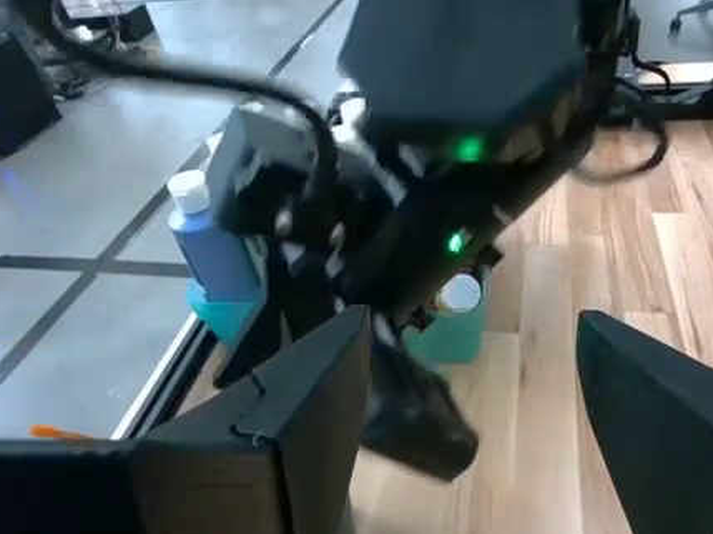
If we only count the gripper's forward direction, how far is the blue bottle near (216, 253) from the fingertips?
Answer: approx. 0.292 m
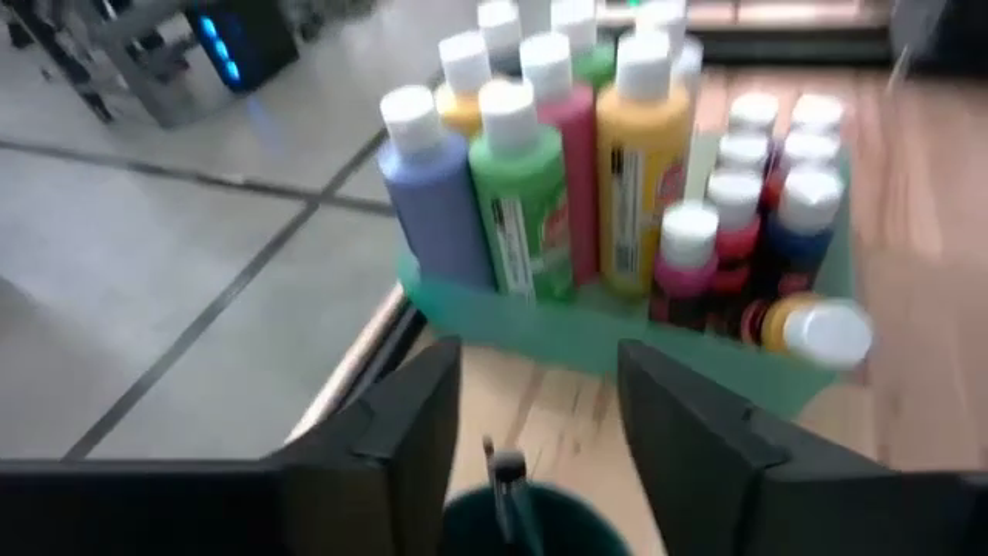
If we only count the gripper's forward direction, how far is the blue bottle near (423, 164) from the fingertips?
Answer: approx. 0.163 m
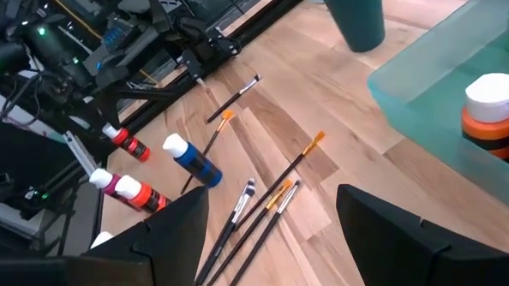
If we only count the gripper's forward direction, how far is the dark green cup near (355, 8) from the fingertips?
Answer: approx. 0.318 m
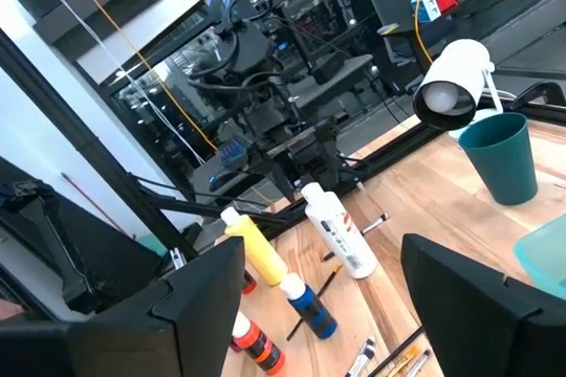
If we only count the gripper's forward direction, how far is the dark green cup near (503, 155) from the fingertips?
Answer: approx. 0.308 m
